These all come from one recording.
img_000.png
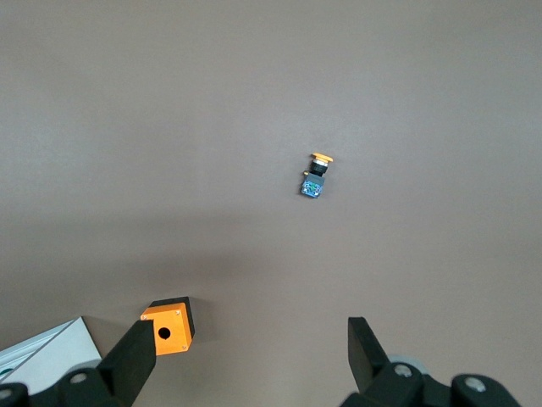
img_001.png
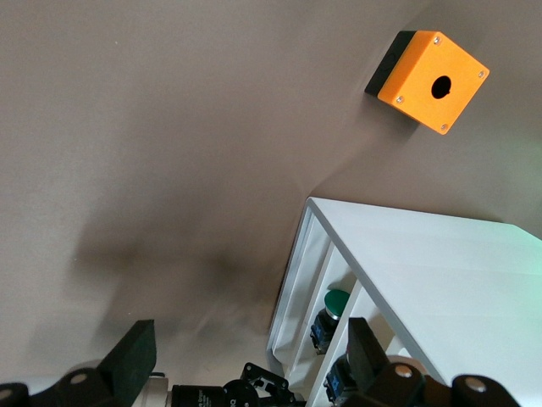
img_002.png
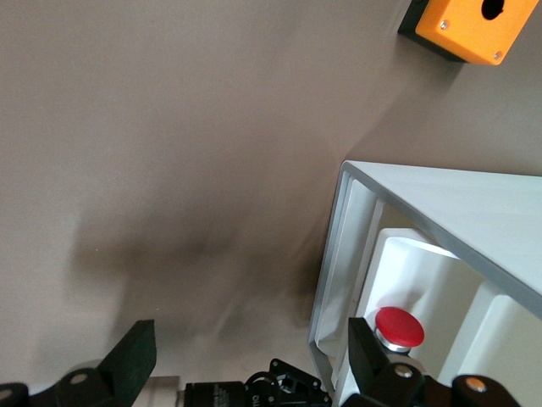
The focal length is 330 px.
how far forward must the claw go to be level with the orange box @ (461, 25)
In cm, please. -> About 13.0 cm.
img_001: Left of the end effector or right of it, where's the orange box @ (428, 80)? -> Right.
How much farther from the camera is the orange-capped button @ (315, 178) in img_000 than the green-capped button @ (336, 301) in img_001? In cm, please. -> 21.6 cm.
